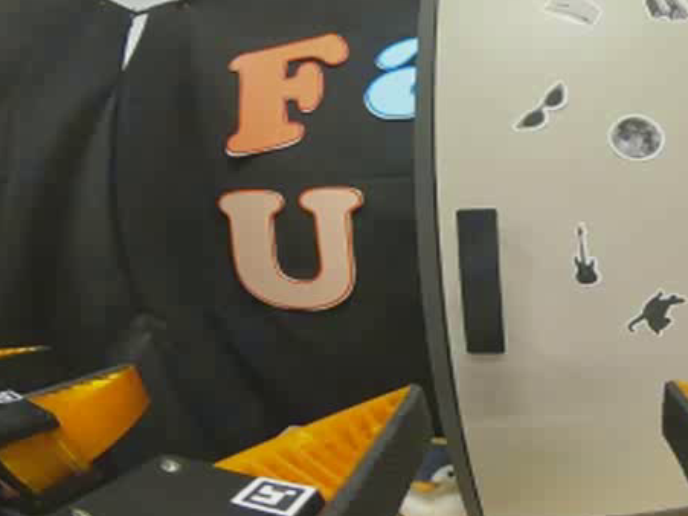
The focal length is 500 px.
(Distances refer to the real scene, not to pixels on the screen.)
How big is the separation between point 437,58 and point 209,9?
1.01 m

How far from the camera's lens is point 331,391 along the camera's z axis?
113.1cm

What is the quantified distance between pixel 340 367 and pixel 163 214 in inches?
22.83

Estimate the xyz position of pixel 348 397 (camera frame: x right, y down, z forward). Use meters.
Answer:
(-0.009, 0.368, 1.119)

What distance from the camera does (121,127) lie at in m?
1.16

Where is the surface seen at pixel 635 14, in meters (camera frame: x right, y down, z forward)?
(0.241, -0.249, 0.324)

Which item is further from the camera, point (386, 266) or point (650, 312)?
point (386, 266)

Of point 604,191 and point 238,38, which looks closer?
point 604,191

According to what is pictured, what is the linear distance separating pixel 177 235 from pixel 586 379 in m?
1.00

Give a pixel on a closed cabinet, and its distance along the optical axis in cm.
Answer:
(639,257), 34.1 cm

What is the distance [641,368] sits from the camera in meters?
0.35

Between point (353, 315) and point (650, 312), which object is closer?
point (650, 312)

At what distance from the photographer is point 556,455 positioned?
415 mm

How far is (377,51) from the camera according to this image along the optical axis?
0.97 meters

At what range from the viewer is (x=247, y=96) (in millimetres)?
1078

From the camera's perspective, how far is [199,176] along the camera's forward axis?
1.13 metres

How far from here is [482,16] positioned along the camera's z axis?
1.259 feet

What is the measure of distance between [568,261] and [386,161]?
65.3 centimetres
